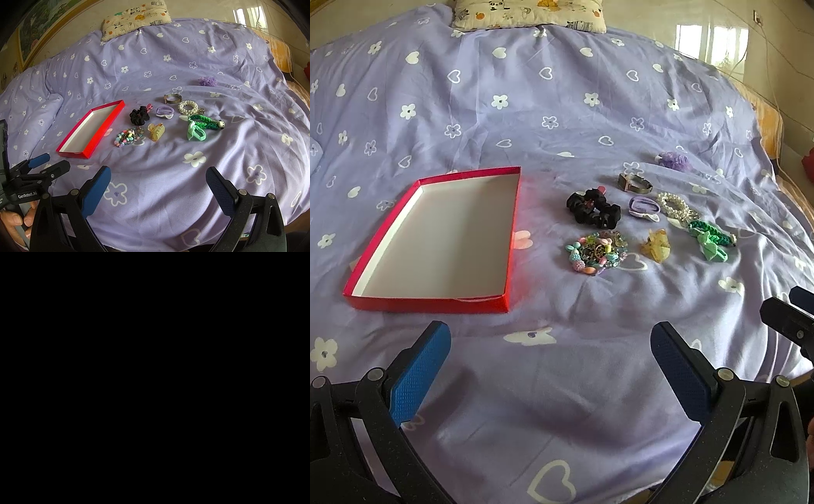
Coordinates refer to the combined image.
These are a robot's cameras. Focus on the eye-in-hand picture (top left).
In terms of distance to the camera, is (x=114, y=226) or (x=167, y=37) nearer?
(x=114, y=226)

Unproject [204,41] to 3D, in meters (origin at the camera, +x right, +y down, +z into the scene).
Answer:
(0.247, -0.479, 0.453)

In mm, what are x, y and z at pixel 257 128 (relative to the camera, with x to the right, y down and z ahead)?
(213, -10, 191)

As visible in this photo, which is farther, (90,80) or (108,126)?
(90,80)

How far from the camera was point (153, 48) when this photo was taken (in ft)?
1.767

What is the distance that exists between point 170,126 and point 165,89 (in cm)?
22.2

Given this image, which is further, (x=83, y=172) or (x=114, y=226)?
(x=83, y=172)

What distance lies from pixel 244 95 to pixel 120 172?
0.433m

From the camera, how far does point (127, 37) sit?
0.527 metres

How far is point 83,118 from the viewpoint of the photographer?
1.582 ft

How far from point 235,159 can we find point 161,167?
0.130m

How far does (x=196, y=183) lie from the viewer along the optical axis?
15.8 cm

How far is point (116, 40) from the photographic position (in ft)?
1.745

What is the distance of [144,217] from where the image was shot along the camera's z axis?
5.47 inches

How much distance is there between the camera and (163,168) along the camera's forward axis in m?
0.185

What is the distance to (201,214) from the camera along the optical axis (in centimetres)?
12.9

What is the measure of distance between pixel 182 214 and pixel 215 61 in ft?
2.078

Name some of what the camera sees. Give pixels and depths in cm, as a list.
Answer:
- jewelry [158,132]: 26.3 cm
- bedspread [174,184]: 16.7 cm
